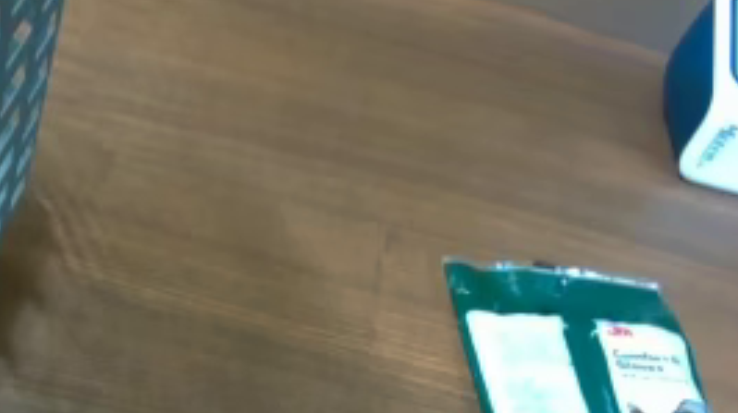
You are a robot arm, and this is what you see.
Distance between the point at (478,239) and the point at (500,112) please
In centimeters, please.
12.9 centimeters
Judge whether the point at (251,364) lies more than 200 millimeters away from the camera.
yes
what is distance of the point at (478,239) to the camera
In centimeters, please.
56.0 centimeters
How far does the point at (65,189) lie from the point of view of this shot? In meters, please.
0.482 meters
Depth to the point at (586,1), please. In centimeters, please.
75.6 centimeters
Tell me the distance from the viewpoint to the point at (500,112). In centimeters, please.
65.6 centimeters
